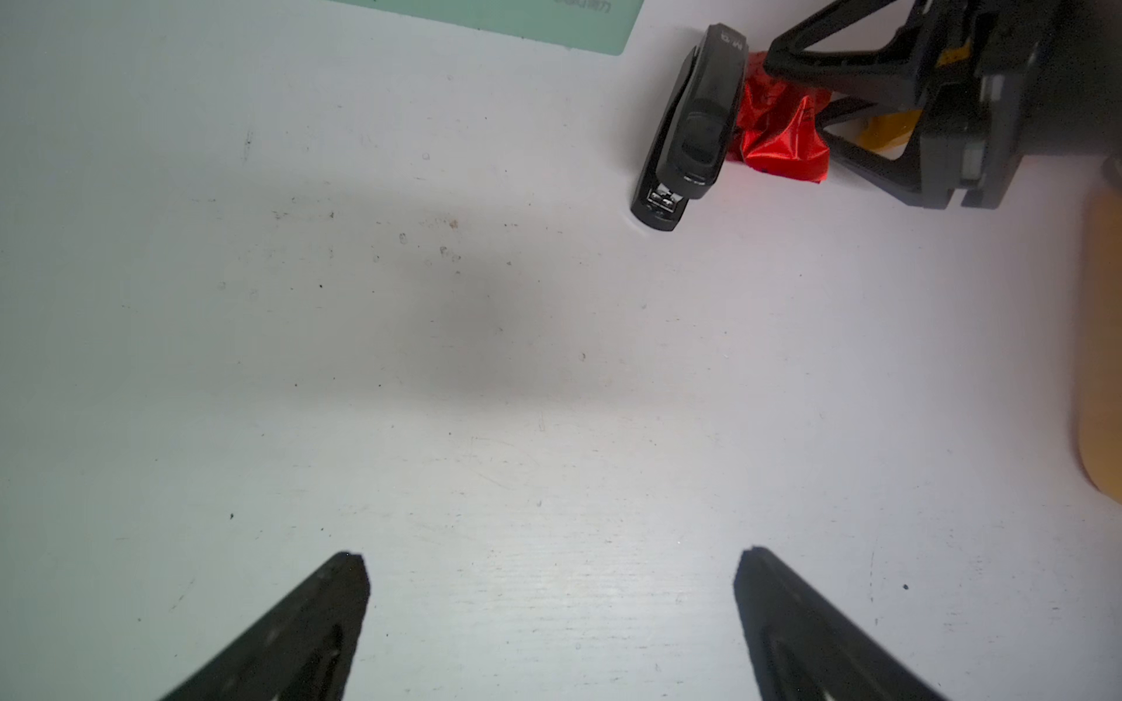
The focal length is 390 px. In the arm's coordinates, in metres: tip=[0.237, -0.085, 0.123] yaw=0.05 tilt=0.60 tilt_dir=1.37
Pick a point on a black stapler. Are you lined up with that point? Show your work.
Black stapler: pixel (699, 120)
Going straight down, the gripper lands at: (520, 472)
Offset right in the picture ≈ 0.085 m
Offset up in the picture ≈ 0.167 m
Picture right, in the arm's axes = (cos(yaw), sin(yaw)) = (cos(0.05), sin(0.05)) = (0.999, 0.050)
Picture up, in the arm's axes = (-sin(yaw), cos(yaw)) = (-0.050, 0.999)
Move = offset right · picture right + offset up · picture up = 0.085 · (0.999, 0.050) + 0.167 · (-0.050, 0.999) = (0.077, 0.171) m
Goal = tip + move = (0.237, -0.085) + (0.077, 0.171) = (0.314, 0.086) m
Distance to move = √(0.077² + 0.171²) = 0.188 m
Lined up (within 0.02 m)? 0.188 ≥ 0.02, so no
